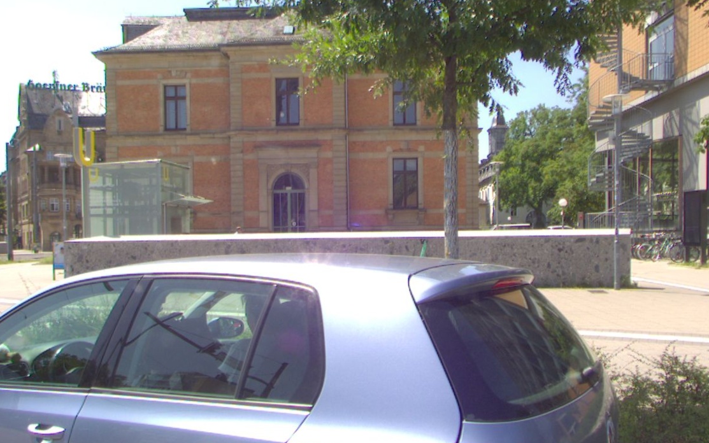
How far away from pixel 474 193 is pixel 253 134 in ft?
39.4

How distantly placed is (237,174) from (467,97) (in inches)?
1118

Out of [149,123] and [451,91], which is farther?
[149,123]

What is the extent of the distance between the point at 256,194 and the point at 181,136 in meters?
5.17

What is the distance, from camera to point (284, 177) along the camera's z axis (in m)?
38.8

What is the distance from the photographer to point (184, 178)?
26.5 meters

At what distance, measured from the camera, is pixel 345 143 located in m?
32.7

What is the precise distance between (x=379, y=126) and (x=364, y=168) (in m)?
2.28

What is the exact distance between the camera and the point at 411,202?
38.6m

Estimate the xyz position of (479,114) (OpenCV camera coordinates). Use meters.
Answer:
(1.14, -0.95, 5.86)

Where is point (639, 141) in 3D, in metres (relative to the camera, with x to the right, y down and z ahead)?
(13.32, -3.57, 30.04)

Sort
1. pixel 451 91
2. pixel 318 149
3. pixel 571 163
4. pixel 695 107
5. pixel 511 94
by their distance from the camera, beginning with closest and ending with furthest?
pixel 451 91
pixel 511 94
pixel 695 107
pixel 318 149
pixel 571 163

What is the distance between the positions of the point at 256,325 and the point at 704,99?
94.9 feet

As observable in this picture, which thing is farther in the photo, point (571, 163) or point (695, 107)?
point (571, 163)

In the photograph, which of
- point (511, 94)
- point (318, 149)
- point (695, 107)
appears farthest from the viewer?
point (318, 149)

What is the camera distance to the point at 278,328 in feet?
10.8

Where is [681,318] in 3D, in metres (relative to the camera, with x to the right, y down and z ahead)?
(5.09, 1.47, 9.94)

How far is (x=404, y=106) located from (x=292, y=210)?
112 ft

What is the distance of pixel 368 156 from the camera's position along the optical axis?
33468 mm

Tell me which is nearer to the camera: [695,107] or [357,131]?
[695,107]

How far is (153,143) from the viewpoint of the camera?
33.6 metres

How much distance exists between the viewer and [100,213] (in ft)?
80.7

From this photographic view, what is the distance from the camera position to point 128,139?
110ft
